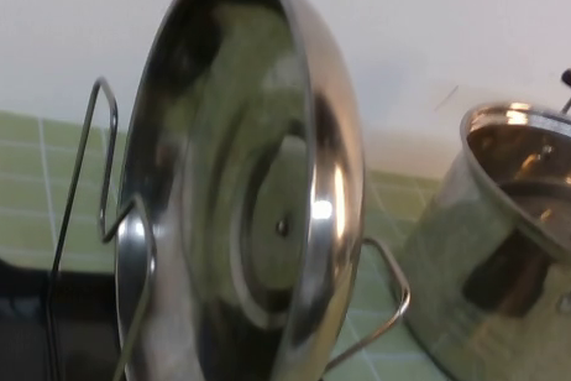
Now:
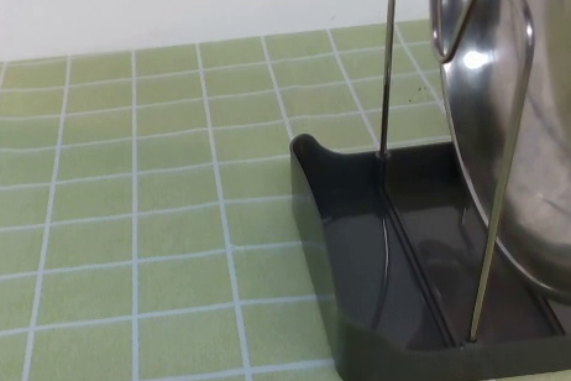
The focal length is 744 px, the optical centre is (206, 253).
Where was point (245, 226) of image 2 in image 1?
out of view
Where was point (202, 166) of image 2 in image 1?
out of view
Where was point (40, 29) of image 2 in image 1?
out of view
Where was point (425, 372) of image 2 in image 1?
out of view
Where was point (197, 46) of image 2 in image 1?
out of view
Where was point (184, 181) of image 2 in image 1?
out of view
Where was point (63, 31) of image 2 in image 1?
out of view
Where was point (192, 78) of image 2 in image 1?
out of view
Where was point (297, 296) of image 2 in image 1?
out of view
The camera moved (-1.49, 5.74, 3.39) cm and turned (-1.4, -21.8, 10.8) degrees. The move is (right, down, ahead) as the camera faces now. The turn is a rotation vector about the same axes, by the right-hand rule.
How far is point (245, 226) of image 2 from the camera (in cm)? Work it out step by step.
In image 1: out of view, so can't triangulate
Depth ~ 41.7 cm
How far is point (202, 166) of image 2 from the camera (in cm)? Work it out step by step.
In image 1: out of view, so can't triangulate
Depth ~ 47.0 cm
